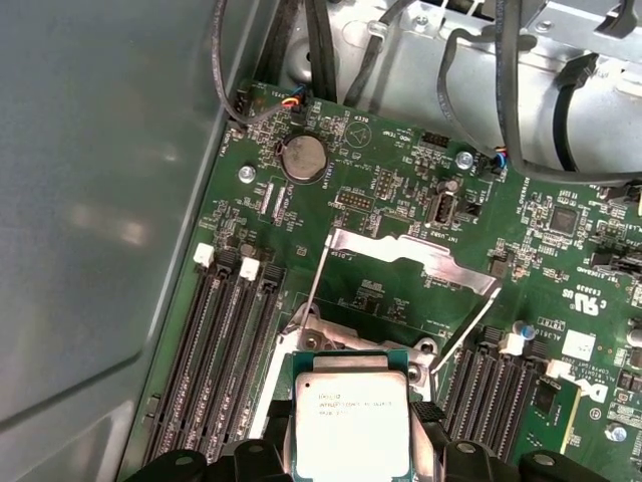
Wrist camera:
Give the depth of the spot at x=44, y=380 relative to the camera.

Roughly 11.1 cm from the viewpoint.

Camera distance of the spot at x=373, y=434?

Approximately 13.8 cm.

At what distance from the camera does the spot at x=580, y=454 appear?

Somewhere near 17.7 cm.

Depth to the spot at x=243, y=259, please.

18.1 cm from the camera.

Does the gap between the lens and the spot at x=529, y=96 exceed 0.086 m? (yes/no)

Yes

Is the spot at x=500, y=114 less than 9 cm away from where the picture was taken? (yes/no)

No

